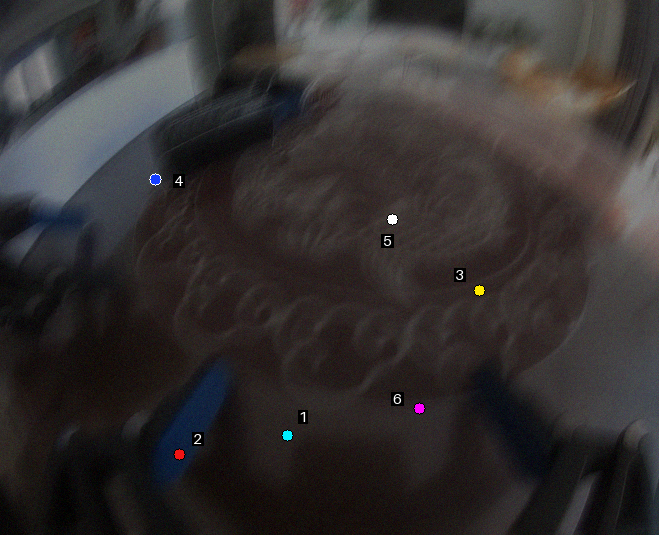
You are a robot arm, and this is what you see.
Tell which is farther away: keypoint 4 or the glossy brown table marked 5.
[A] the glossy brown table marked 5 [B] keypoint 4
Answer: [B]
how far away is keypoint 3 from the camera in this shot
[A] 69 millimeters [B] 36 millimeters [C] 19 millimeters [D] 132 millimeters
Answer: [D]
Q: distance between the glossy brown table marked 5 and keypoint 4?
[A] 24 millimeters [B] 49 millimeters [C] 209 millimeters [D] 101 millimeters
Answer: [C]
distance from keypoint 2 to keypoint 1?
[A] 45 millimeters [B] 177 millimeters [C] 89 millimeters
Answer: [A]
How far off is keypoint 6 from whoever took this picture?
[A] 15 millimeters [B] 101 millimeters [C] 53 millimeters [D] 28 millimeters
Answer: [B]
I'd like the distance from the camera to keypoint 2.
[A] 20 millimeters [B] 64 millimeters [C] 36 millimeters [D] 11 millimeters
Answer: [B]
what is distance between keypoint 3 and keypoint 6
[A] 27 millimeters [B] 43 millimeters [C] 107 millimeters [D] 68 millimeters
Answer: [D]
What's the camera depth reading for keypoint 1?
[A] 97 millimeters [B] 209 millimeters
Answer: [A]
